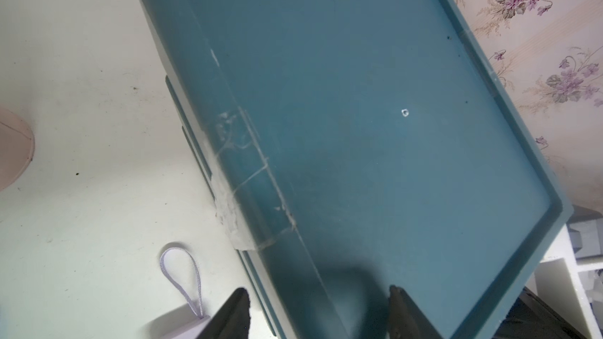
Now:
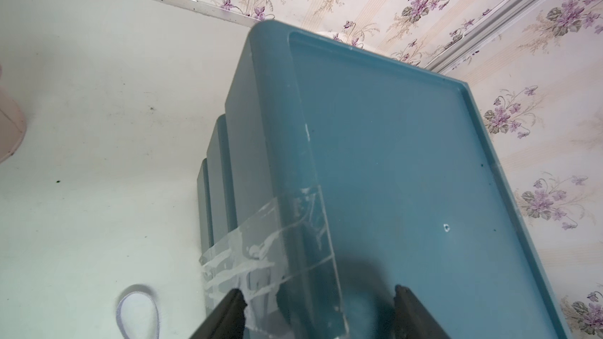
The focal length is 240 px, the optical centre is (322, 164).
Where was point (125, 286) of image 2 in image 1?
[162, 245]
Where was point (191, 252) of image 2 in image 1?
[208, 210]
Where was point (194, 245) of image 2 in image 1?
[208, 203]
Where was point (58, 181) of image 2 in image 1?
[77, 173]
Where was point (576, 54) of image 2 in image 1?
out of view
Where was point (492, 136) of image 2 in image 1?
[508, 22]
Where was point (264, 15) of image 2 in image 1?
out of view
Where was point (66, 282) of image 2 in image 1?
[113, 251]
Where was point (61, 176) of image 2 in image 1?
[79, 169]
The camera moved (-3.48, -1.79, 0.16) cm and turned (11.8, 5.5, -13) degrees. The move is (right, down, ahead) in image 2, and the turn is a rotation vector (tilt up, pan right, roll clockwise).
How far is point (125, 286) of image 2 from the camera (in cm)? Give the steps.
In image 1: (162, 245)
Lens distortion: small, but non-square pixels can throw off triangulation
Estimated depth ≈ 22.1 cm
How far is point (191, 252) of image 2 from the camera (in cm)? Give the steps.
In image 1: (208, 210)
Lens distortion: small, but non-square pixels can throw off triangulation
Estimated depth ≈ 25.6 cm
